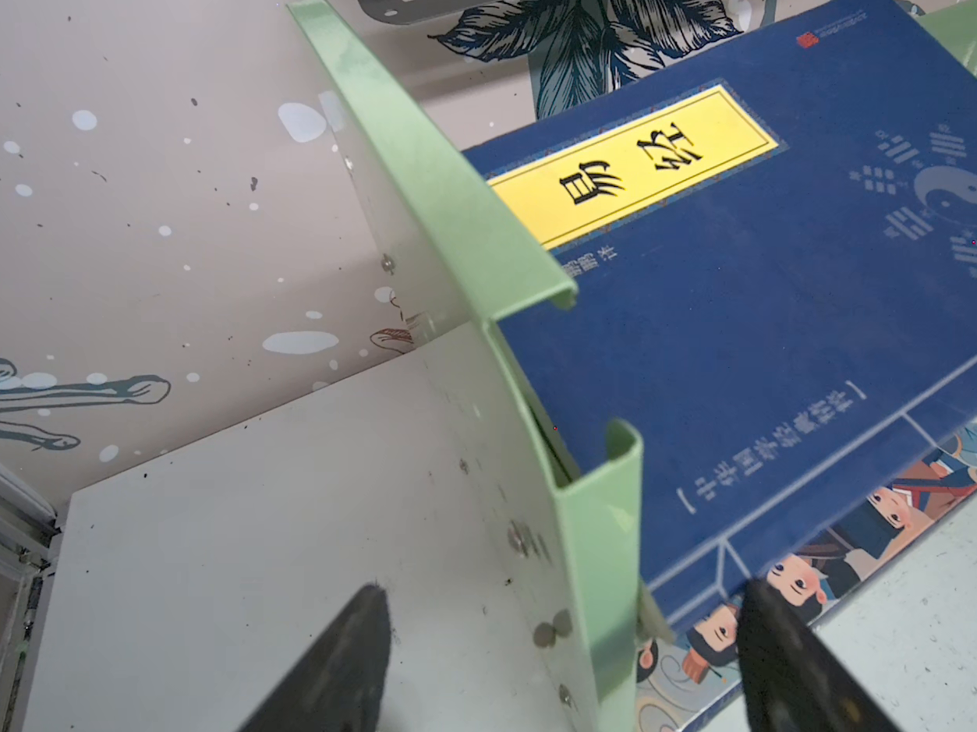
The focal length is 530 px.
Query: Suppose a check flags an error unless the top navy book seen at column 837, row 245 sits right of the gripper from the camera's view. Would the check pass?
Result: yes
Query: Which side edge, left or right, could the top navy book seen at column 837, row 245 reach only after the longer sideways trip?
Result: left
